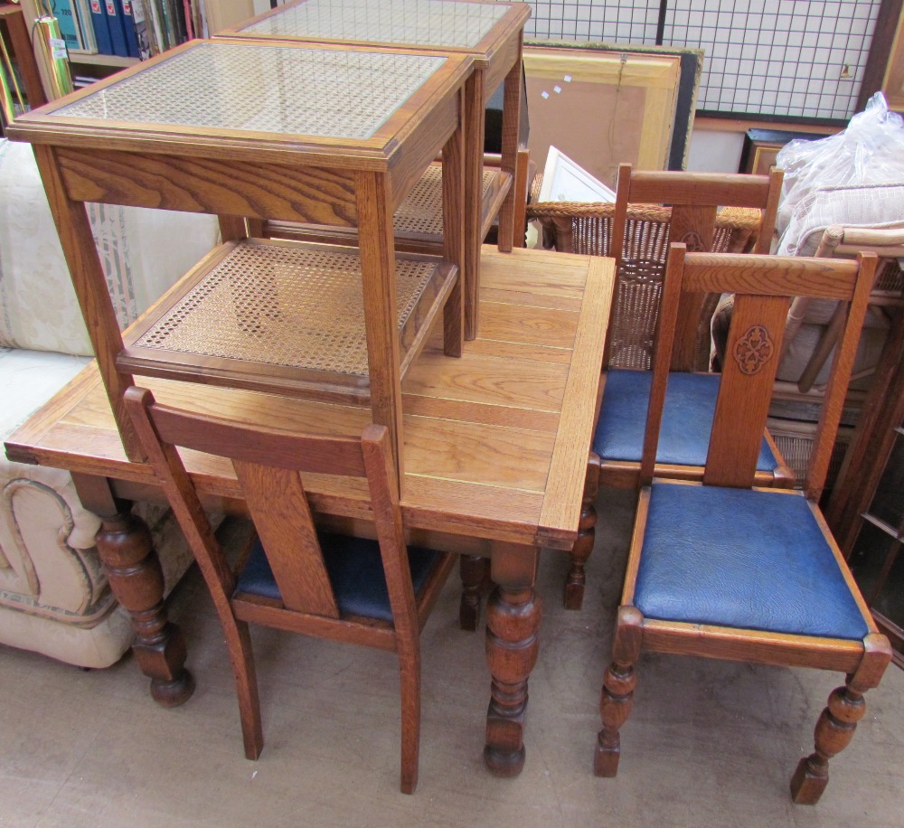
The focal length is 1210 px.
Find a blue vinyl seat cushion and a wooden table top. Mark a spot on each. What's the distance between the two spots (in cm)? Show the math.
Blue vinyl seat cushion: pixel (742, 563), depth ≈ 198.1 cm
Wooden table top: pixel (448, 404), depth ≈ 196.0 cm
Difference in the image plane ≈ 54.7 cm
Depth difference = 198.1 − 196.0 = 2.1 cm
Straight-line distance = √(difference in the image plane² + depth difference²) = √(54.7² + 2.1²) = 54.7 cm
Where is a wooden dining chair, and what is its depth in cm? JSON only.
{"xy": [748, 530], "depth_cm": 204.7}
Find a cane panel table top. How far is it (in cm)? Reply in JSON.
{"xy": [256, 101], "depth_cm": 166.1}
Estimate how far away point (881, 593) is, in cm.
236.2
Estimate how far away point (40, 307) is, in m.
2.534
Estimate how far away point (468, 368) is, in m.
2.051
